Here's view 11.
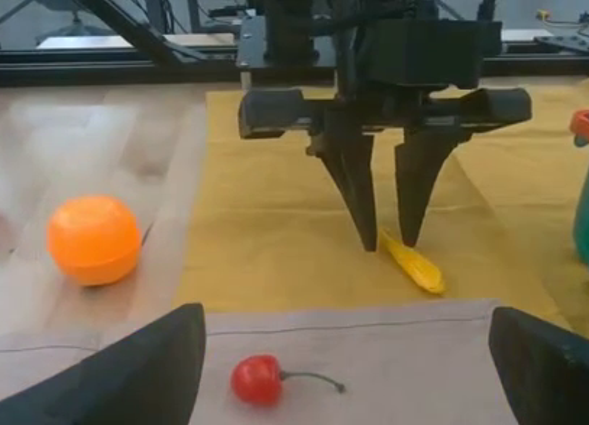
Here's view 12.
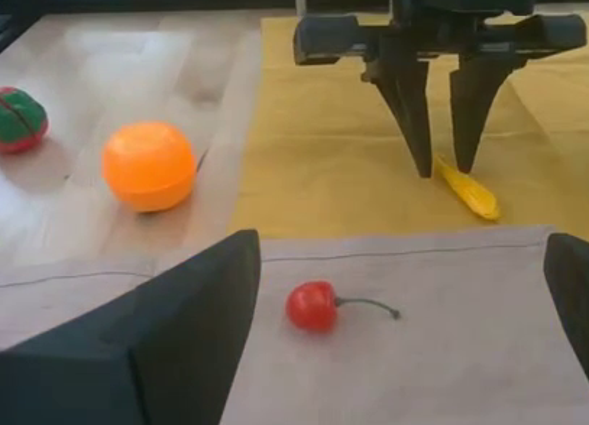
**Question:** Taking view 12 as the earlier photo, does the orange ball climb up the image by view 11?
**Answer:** no

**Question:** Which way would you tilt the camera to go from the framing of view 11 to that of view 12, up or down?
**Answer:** down

